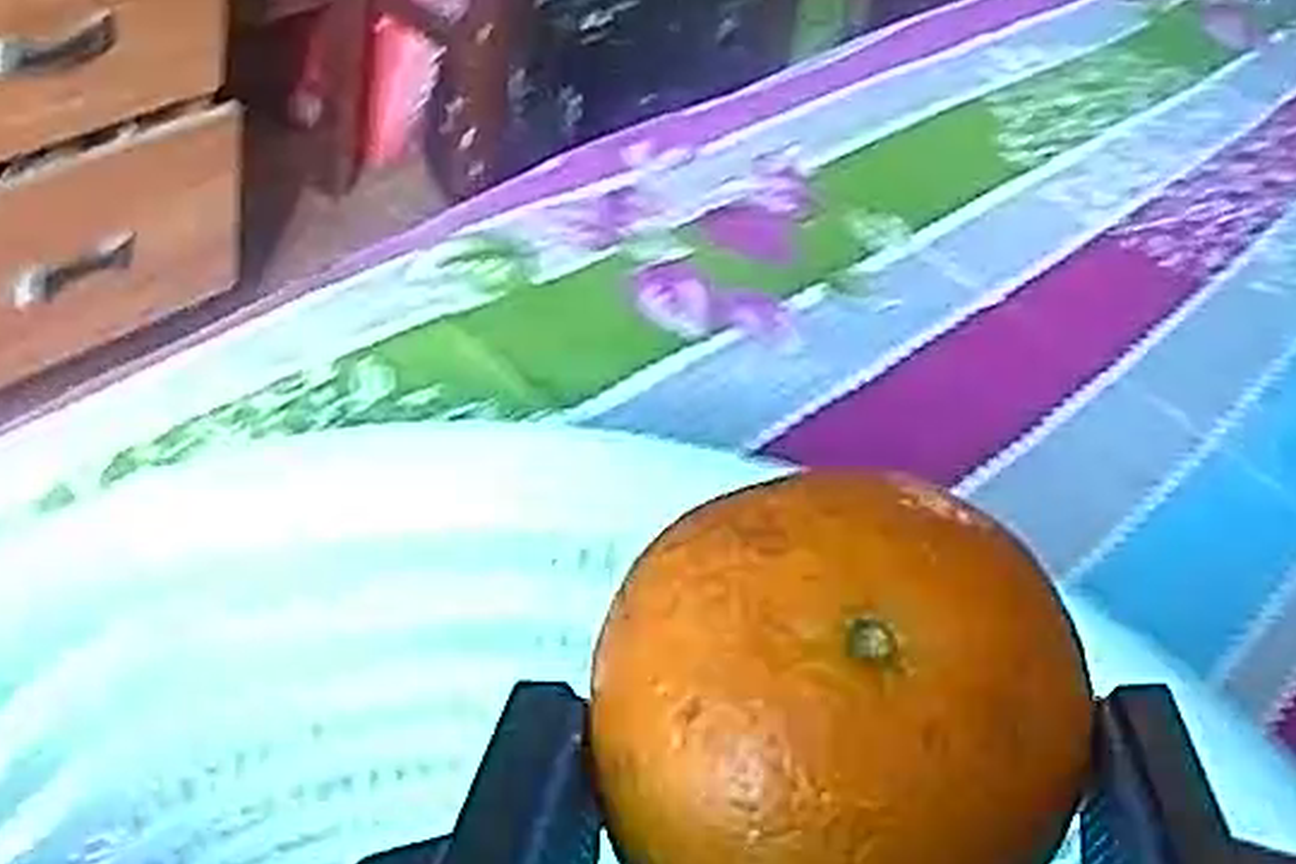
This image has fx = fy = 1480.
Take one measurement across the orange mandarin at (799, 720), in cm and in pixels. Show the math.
Real span ≈ 3.9 cm
Edge pixels: (589, 720), (1095, 720)
Span in pixels = 1095 - 589 = 506 px
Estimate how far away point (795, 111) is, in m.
0.742
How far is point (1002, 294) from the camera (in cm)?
66.8
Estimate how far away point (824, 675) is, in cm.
10.5
